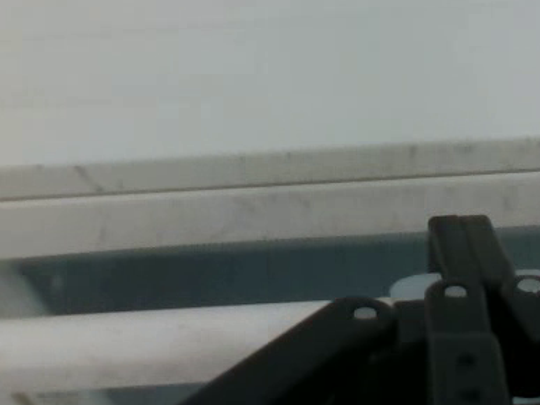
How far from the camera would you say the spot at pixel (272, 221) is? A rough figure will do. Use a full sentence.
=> In this image, the depth of the spot at pixel (272, 221) is roughly 0.25 metres.
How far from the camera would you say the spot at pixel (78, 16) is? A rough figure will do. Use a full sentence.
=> In this image, the depth of the spot at pixel (78, 16) is roughly 0.27 metres.
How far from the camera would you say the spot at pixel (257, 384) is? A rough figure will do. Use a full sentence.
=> In this image, the depth of the spot at pixel (257, 384) is roughly 0.12 metres.
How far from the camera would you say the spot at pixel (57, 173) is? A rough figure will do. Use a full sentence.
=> In this image, the depth of the spot at pixel (57, 173) is roughly 0.24 metres.
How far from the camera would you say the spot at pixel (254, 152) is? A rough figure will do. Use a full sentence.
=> In this image, the depth of the spot at pixel (254, 152) is roughly 0.23 metres.
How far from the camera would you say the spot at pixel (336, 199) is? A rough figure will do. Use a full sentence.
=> In this image, the depth of the spot at pixel (336, 199) is roughly 0.24 metres.
